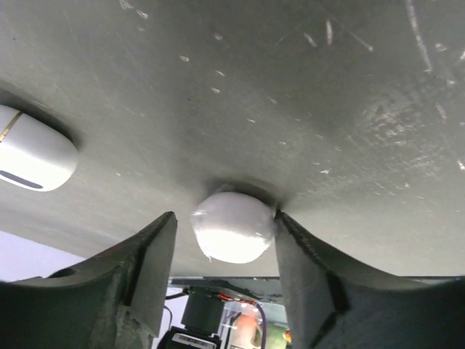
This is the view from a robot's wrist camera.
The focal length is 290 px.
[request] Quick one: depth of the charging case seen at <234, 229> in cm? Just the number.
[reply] 13.0
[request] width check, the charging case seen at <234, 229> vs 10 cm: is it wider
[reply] no
